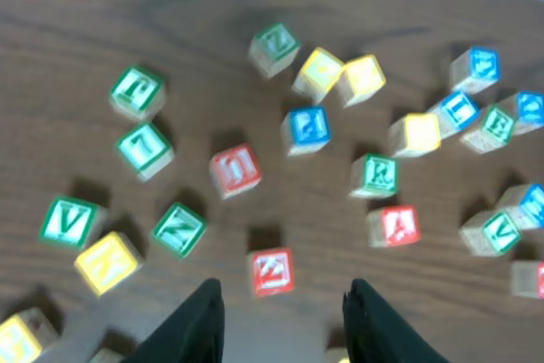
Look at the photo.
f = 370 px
> gripper aperture needed for the cube at pixel (274, 46)?
about 4.2 centimetres
> If you measured straight from the wooden block at pixel (476, 65) to the cube at pixel (274, 46) with a ruler, what would you get?
about 19.5 centimetres
> So how far away from us is the cube at pixel (274, 46) in this picture?
about 30.6 centimetres
